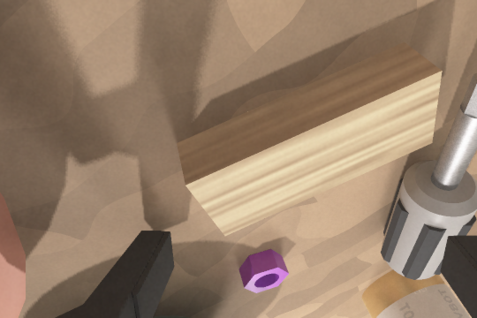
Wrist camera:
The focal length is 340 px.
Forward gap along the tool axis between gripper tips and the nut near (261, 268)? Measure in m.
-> 0.021 m
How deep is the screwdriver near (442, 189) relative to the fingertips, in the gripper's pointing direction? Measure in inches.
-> 0.7 in
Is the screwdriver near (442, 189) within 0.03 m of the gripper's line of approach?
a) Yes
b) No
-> b) No
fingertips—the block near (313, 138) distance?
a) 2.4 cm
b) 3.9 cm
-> b) 3.9 cm
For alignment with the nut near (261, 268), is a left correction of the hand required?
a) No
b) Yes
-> b) Yes
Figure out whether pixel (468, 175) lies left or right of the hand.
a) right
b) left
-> a) right
